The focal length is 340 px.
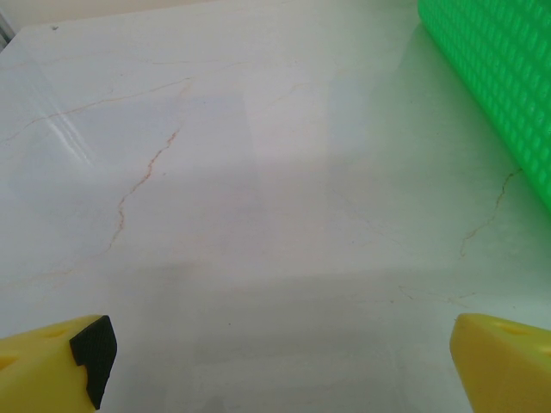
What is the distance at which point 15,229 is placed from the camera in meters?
0.20

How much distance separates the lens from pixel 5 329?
0.16m

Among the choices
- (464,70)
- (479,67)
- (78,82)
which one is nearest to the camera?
(479,67)

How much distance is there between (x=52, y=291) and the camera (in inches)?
6.72

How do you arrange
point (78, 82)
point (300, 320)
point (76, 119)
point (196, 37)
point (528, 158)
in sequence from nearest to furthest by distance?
point (300, 320), point (528, 158), point (76, 119), point (78, 82), point (196, 37)

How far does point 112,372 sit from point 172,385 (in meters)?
0.03

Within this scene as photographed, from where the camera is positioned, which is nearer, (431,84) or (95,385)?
(95,385)

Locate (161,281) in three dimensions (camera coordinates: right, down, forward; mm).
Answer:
(-57, 38, 167)

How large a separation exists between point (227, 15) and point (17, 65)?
21.3 centimetres

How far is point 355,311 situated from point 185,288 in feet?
0.26

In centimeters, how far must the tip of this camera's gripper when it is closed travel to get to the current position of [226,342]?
6.2

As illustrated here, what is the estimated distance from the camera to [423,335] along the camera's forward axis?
0.14m

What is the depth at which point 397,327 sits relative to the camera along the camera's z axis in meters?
0.14

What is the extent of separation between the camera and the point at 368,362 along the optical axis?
13.5 cm

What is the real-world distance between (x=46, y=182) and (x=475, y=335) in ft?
0.81

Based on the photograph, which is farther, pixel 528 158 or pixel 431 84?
pixel 431 84

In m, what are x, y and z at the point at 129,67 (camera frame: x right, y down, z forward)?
(-0.132, -0.125, 0.303)

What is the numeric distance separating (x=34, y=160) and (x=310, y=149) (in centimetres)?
19.4

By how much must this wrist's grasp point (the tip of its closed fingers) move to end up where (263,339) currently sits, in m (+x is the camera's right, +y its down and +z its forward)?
(-0.007, 0.023, 0.052)

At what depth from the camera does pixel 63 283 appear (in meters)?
0.17

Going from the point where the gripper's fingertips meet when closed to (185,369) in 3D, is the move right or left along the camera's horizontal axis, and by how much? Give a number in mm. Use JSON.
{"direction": "left", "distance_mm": 40}

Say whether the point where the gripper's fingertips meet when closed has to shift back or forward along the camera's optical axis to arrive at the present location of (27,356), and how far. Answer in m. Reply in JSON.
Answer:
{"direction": "back", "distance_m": 0.024}

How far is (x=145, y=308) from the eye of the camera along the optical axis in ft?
0.52

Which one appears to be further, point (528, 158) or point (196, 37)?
point (196, 37)

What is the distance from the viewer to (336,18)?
31.8 cm

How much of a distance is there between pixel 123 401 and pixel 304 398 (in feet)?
0.24

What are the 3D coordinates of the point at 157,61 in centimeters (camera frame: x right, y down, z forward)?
(-10.7, -13.1, 30.4)
